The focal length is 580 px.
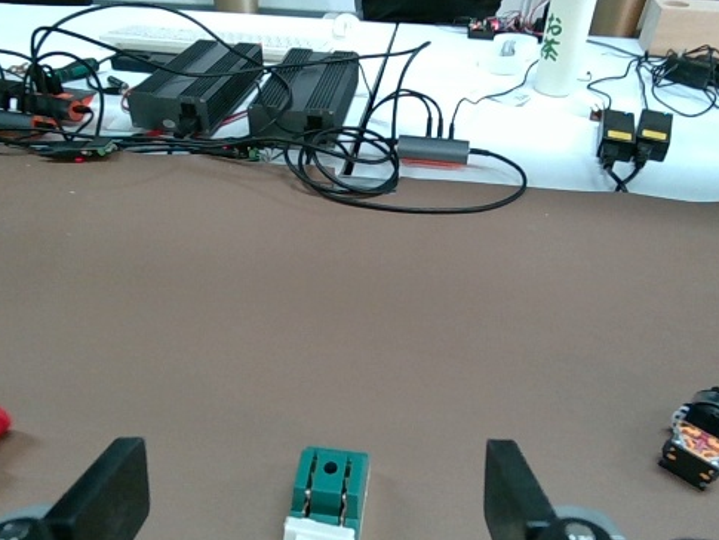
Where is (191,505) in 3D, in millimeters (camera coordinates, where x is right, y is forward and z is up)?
(-113, 388, -158)

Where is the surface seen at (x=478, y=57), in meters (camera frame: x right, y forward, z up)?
(0.232, 1.112, 0.416)

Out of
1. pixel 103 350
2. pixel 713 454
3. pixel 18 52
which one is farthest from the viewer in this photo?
pixel 18 52

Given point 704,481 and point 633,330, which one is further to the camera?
point 633,330

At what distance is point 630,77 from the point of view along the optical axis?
41.02 inches

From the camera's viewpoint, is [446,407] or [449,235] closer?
[446,407]

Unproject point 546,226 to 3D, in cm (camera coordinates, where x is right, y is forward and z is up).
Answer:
(21.2, 64.8, 4.9)

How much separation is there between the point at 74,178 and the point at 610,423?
0.655 metres

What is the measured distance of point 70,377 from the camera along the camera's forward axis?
0.470m

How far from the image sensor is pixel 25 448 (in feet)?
1.372

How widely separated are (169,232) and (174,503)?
0.324 meters

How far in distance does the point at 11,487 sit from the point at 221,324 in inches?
7.77

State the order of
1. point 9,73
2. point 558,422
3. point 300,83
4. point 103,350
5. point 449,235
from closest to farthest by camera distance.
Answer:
point 558,422 → point 103,350 → point 449,235 → point 300,83 → point 9,73

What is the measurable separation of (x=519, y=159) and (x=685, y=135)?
0.942 feet

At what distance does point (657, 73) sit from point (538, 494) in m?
1.124

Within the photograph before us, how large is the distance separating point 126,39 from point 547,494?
3.614 ft

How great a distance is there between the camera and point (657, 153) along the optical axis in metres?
0.789

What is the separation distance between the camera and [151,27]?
1.155m

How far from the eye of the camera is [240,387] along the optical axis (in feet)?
1.524

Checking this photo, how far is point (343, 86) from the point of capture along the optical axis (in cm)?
82.8

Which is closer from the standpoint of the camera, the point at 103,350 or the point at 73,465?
the point at 73,465

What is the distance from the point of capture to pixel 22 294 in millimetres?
549

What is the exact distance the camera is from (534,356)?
495 millimetres
